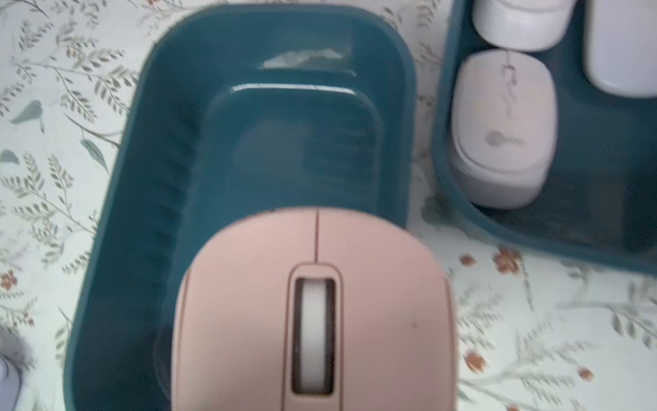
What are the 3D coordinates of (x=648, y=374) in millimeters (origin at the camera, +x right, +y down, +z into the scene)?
(178, 88, 209)

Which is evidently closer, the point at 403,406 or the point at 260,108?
the point at 403,406

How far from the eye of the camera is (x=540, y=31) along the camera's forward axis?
0.793 ft

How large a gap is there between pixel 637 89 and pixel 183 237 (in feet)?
1.020

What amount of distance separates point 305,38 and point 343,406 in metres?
0.233

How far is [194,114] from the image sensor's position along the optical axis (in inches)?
10.38

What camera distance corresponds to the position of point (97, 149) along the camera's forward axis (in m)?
0.290

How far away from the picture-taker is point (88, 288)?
0.189 metres

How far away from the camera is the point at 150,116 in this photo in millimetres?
225

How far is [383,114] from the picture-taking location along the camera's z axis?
0.261 metres

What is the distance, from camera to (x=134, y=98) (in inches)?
8.49

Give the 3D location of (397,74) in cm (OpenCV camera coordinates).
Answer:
(4.2, -7.5, 22.6)

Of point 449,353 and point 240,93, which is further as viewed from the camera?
point 240,93

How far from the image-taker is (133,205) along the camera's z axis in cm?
21.6

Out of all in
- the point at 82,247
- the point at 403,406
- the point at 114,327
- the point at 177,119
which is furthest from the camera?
the point at 82,247

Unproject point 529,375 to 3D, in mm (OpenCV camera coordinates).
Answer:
(116, 93, 215)

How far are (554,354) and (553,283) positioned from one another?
39 millimetres

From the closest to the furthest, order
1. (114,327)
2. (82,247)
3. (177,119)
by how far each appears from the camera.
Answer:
(114,327), (177,119), (82,247)

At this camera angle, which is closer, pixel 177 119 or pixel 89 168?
pixel 177 119

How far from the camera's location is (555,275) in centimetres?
22.7

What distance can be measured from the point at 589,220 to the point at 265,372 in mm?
236

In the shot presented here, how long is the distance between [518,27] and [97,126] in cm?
32.6

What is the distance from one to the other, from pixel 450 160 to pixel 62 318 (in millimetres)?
293
